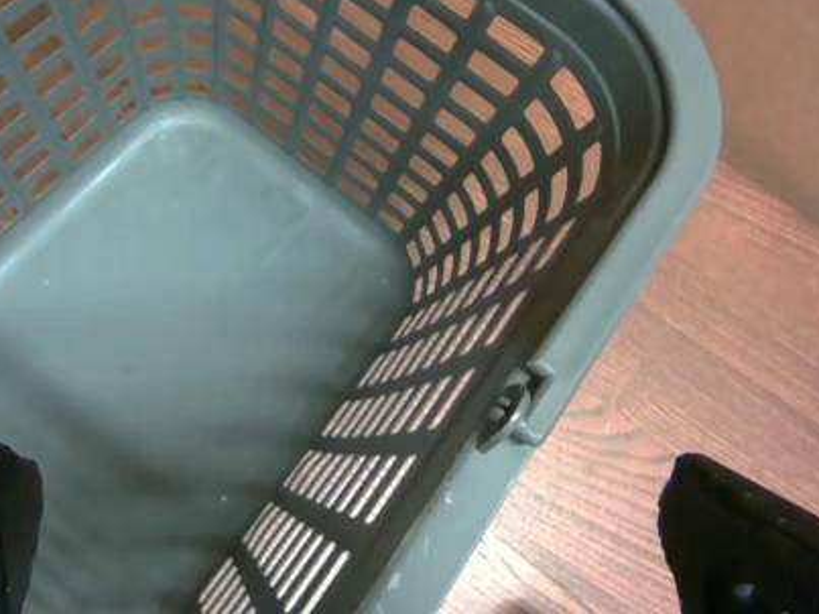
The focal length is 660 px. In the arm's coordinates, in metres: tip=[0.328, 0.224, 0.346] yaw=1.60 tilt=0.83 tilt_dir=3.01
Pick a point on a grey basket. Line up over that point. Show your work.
Grey basket: pixel (647, 106)
Going straight down, the gripper lands at: (244, 494)
Gap right in the picture ≈ 0.118 m
Gap up in the picture ≈ 0.122 m
Picture right, in the arm's axes = (cos(yaw), sin(yaw)) = (cos(1.60), sin(1.60)) = (-0.029, 1.000)
Picture up, in the arm's axes = (-sin(yaw), cos(yaw)) = (-1.000, -0.029)
Move = gap right × picture right + gap up × picture up = 0.118 × (-0.029, 1.000) + 0.122 × (-1.000, -0.029) = (-0.125, 0.114) m
Target = tip + move = (0.328, 0.224) + (-0.125, 0.114) = (0.203, 0.338) m
Length of the move = √((-0.125)² + 0.114²) = 0.169 m
Lined up to begin with (within 0.02 m)? 0.169 ≥ 0.02, so no
